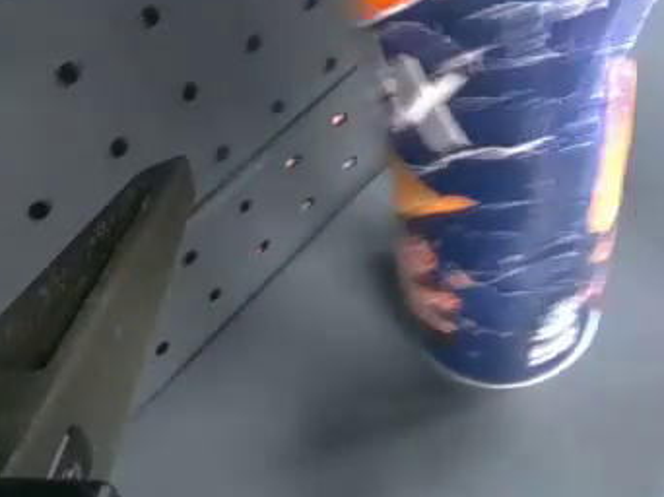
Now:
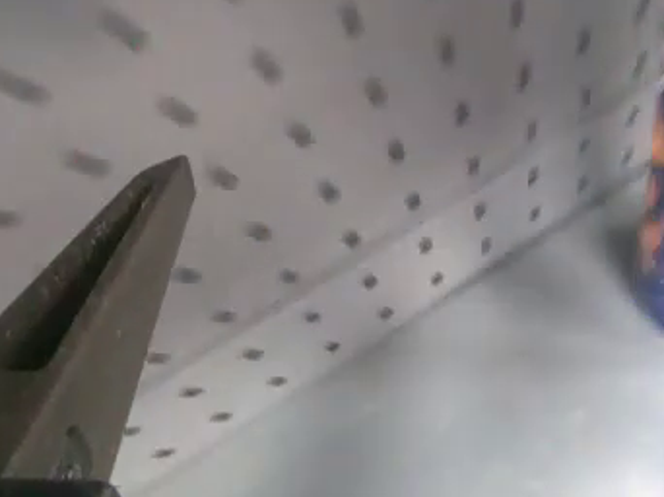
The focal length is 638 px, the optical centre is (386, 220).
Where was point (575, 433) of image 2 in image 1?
[355, 482]
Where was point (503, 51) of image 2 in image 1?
[150, 66]
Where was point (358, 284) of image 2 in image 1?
hidden
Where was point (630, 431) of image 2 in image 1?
[411, 460]
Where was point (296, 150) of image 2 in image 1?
out of view
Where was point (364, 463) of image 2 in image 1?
out of view
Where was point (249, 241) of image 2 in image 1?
out of view
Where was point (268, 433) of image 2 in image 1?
out of view
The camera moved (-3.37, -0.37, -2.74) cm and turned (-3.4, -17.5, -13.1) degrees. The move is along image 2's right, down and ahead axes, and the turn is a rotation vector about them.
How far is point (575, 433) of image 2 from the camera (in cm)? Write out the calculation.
Same point in image 1: (355, 482)
Lens distortion: small
Corrected for the turn = (355, 482) rotated by (3.4, 17.5, 13.1) degrees = (495, 452)
Disparity in x = 495 - 575 = -80 px
Pixels from centre = 495 - 386 = 109 px
Depth = (focal length * move right - pixels from centre * move ahead) / disparity = (638 * (-3.37) - 109 * (-2.74)) / (-80) = (-2150.06 - (-298.66)) / (-80) = -1851.4 / (-80) = 23.1 cm
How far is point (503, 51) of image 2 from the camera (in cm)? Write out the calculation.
Same point in image 1: (150, 66)
Lens distortion: small
Corrected for the turn = (150, 66) rotated by (3.4, 17.5, 13.1) degrees = (394, 9)
Disparity in x = 394 - 503 = -109 px
Pixels from centre = 394 - 386 = 8 px
Depth = (focal length * move right - pixels from centre * move ahead) / disparity = (638 * (-3.37) - 8 * (-2.74)) / (-109) = (-2150.06 - (-21.92)) / (-109) = -2128.14 / (-109) = 19.5 cm
